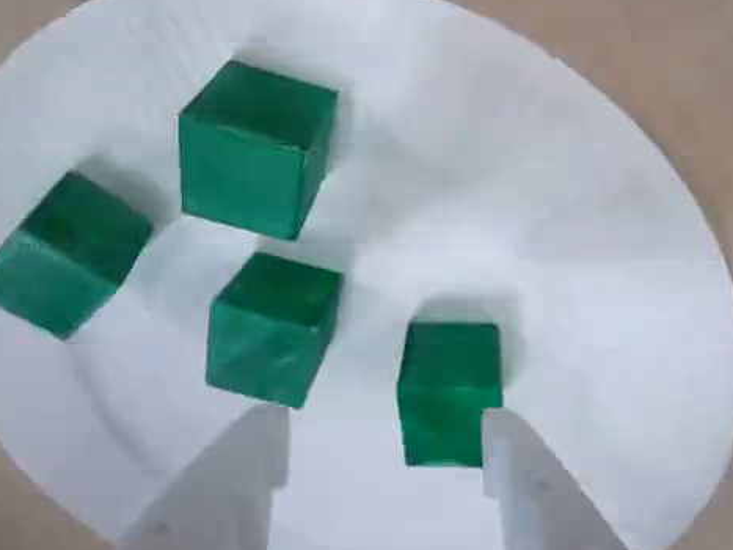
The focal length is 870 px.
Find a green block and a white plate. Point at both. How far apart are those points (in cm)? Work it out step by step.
Green block: at (448, 390), depth ≈ 13.4 cm
White plate: at (581, 225), depth ≈ 13.6 cm
Difference in the image plane ≈ 3.4 cm
Depth difference = 13.6 - 13.4 = 0.2 cm
Straight-line distance = √(difference in the image plane² + depth difference²) = √(3.4² + 0.2²) = 3.4 cm
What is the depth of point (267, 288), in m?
0.139
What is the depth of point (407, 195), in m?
0.138
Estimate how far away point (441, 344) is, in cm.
14.5
